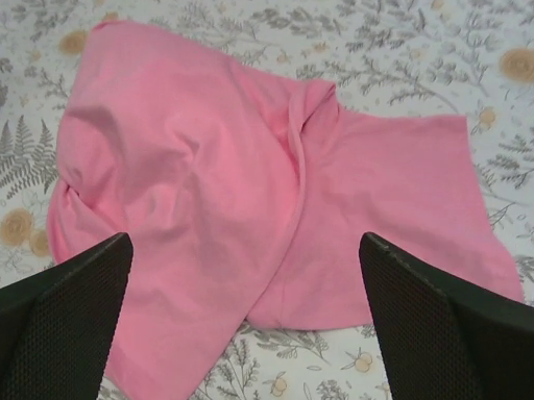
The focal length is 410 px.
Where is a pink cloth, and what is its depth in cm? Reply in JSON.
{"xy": [244, 183], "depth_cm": 35.3}
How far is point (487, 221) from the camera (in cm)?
33.6
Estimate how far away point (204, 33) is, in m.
0.47
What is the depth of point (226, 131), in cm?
36.9
